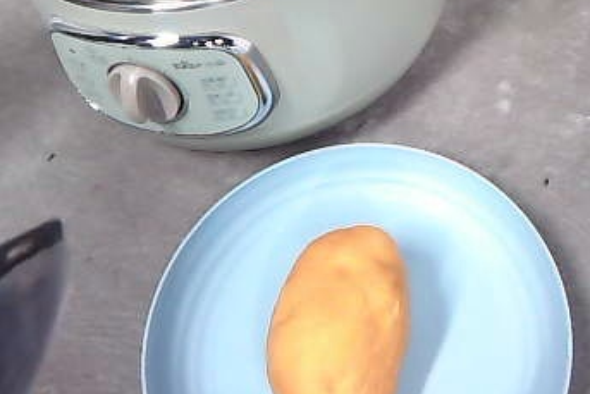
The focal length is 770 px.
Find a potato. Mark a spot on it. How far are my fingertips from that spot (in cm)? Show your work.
Where the fingertips would meet: at (341, 241), depth ≈ 13.4 cm
Potato: at (338, 336), depth ≈ 32.6 cm
Ahead = object depth − fingertip depth = 32.6 − 13.4 = 19.2 cm
Right of the fingertips ≈ -0.2 cm
Down from the fingertips ≈ 7.7 cm
Straight-line distance = √(ahead² + right² + down²) = √(19.2² + (-0.2)² + 7.7²) = 20.7 cm
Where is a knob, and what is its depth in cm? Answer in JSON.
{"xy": [147, 95], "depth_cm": 38.8}
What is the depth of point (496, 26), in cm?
49.2
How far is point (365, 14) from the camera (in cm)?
39.4
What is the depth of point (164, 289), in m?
0.394
